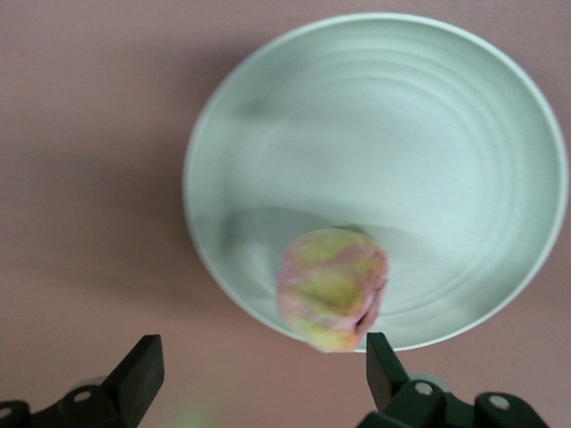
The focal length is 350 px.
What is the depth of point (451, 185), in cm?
21.7
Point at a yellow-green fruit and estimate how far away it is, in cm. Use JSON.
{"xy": [332, 287], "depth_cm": 18.9}
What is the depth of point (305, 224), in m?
0.247
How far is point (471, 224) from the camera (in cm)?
22.5
